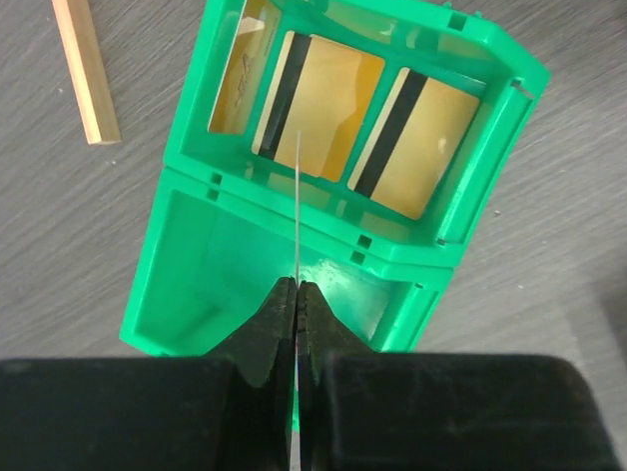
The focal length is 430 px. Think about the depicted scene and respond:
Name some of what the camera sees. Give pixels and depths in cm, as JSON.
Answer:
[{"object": "wooden bar", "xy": [84, 69], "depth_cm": 31.0}, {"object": "green two-compartment bin", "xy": [209, 185], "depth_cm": 24.3}]

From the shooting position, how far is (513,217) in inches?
11.09

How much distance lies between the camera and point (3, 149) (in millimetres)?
367

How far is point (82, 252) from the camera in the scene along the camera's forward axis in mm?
368

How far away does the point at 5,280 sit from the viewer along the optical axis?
396mm

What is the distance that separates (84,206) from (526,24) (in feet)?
1.152

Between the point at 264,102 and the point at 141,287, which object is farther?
the point at 264,102

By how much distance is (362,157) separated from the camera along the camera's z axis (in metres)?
0.292

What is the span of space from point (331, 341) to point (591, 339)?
0.268 m

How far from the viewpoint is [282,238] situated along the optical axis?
0.317 metres

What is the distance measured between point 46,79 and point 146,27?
0.102 m

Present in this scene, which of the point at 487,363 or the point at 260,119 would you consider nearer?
the point at 487,363

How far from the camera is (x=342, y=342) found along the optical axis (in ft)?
0.296

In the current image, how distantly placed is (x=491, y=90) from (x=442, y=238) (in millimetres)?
90

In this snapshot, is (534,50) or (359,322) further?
(359,322)

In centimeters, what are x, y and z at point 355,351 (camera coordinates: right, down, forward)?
(0.8, 2.3, 8.5)

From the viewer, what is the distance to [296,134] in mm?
298

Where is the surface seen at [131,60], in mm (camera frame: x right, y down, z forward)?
(-138, -133, 323)
